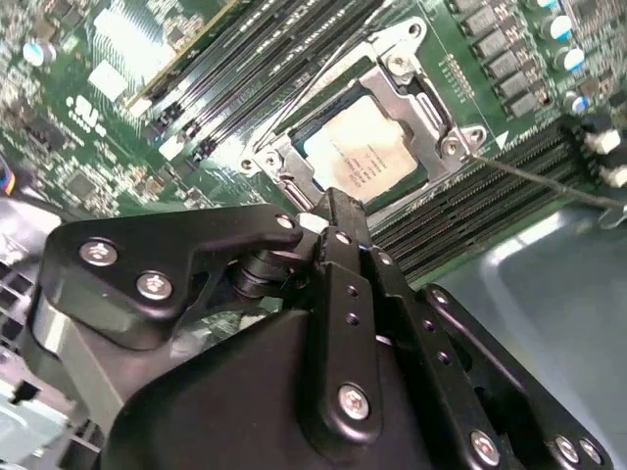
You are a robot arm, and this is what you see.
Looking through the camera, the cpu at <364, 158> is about 182 mm away.
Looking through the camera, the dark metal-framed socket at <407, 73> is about 167 mm away.
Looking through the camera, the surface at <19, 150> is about 189 mm away.
